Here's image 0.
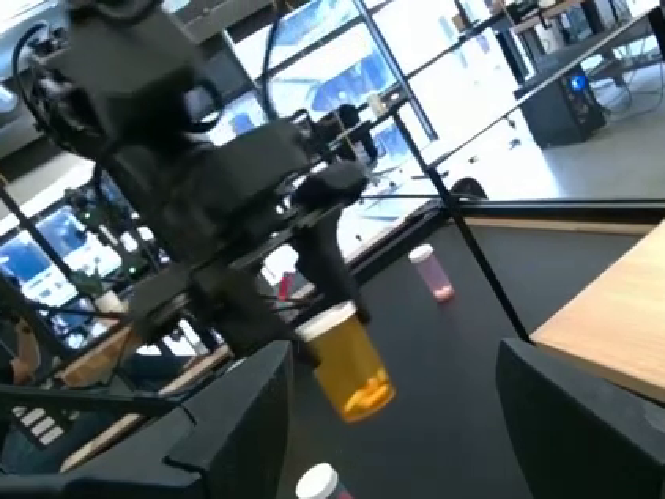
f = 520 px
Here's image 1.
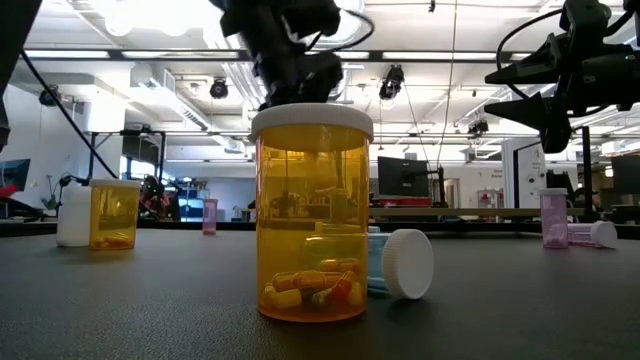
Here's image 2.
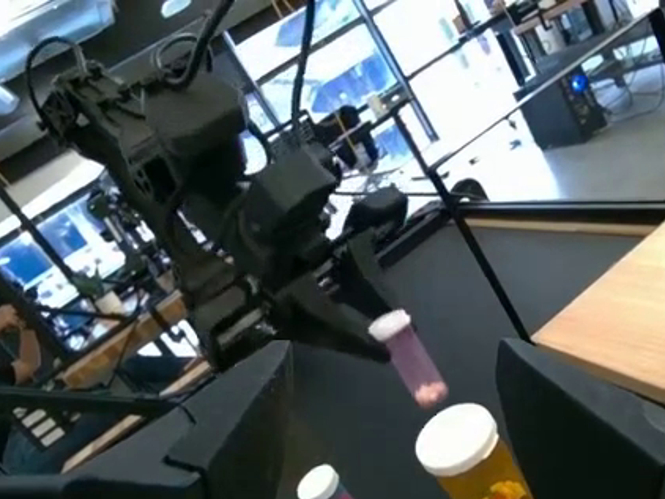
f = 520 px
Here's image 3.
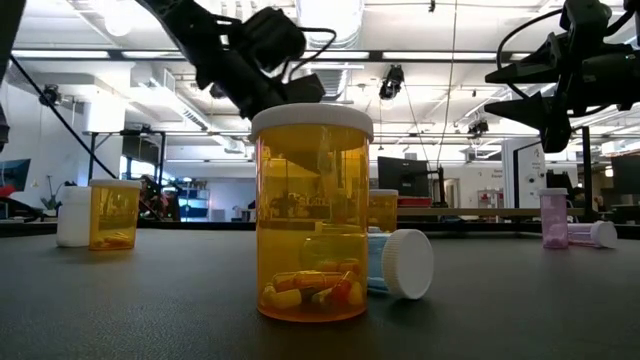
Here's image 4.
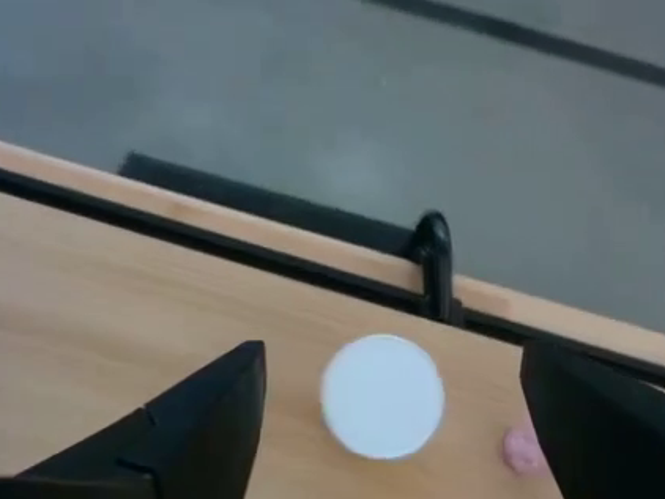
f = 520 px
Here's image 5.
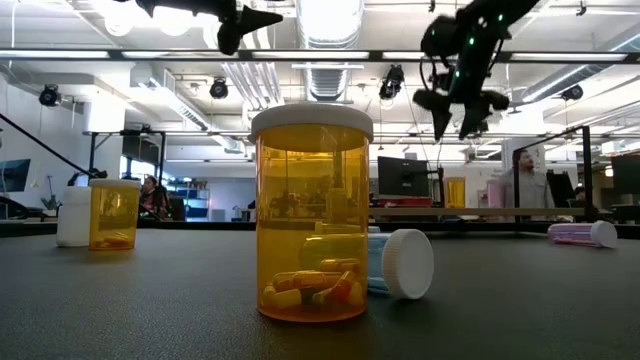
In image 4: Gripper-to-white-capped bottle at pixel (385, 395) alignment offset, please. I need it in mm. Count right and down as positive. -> -1, +49
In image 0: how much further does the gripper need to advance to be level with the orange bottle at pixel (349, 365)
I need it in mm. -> 177
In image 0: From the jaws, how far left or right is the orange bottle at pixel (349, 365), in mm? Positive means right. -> -16
